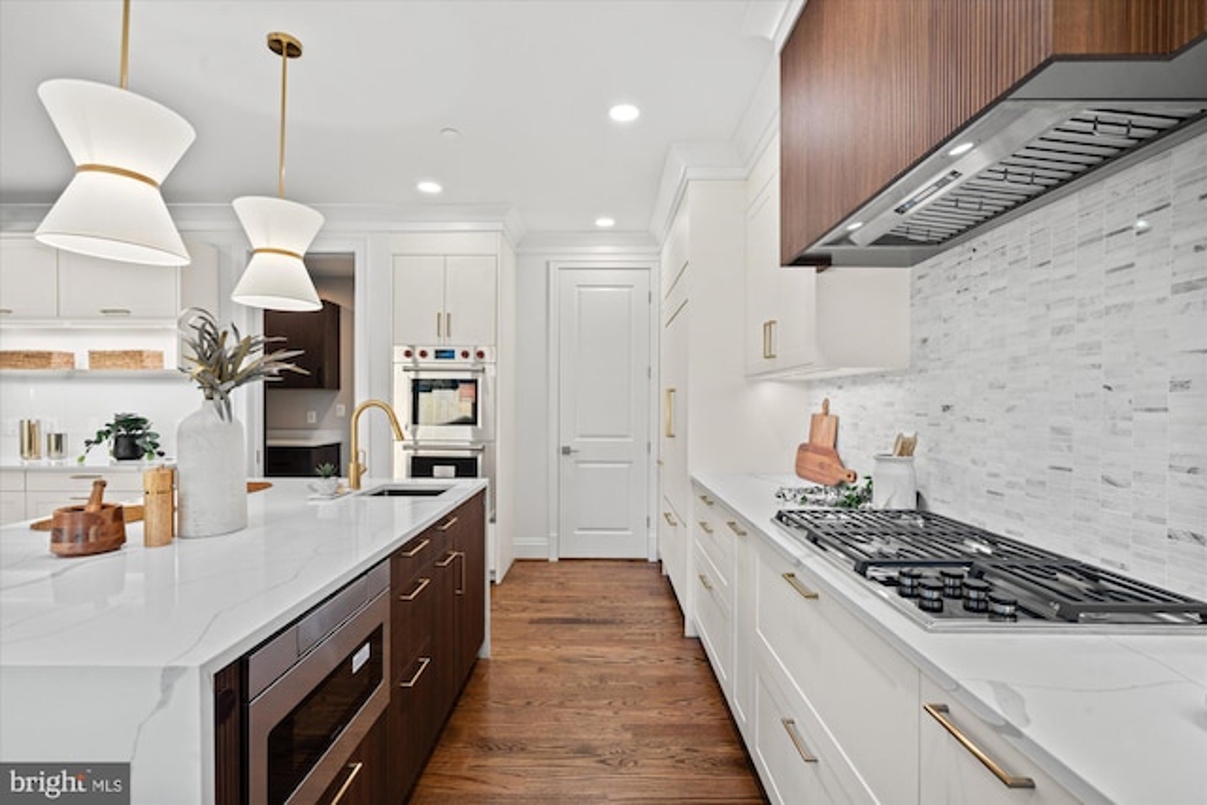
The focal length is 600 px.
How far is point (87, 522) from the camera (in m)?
1.378
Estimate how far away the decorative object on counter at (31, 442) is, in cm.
410.9
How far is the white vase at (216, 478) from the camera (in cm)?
156.4
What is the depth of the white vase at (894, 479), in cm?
202.3
